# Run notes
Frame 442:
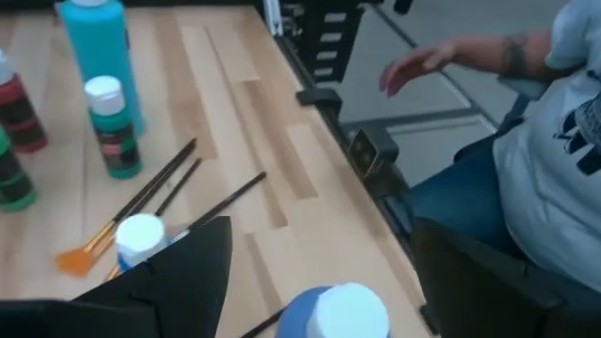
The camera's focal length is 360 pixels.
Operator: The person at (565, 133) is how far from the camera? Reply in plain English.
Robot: Depth: 20.0 inches.
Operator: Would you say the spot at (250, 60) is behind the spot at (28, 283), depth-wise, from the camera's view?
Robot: yes
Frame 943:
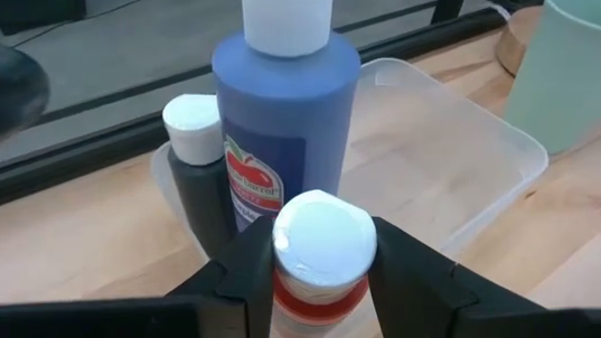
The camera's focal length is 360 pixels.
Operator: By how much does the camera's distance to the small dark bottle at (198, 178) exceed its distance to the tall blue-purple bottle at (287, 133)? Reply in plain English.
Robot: by 1.8 inches
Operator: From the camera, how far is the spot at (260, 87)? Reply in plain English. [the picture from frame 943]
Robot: 4.1 inches.
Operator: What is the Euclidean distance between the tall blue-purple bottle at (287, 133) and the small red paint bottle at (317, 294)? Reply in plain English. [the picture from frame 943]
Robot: About 1.9 inches, straight-line.
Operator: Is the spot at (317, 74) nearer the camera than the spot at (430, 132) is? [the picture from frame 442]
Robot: yes
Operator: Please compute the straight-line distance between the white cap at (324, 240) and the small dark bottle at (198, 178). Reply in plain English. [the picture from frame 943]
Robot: Around 3.4 inches, point to point.
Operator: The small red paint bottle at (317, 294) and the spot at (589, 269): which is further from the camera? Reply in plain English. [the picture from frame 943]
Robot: The spot at (589, 269), I'd say.
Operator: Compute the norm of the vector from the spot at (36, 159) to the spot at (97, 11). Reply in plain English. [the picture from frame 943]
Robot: My estimate is 105.6 inches.
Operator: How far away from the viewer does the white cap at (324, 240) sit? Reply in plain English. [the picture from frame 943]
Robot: I'd say 3.5 inches.
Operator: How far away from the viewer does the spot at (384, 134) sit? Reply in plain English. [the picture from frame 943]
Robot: Looks like 11.9 inches.
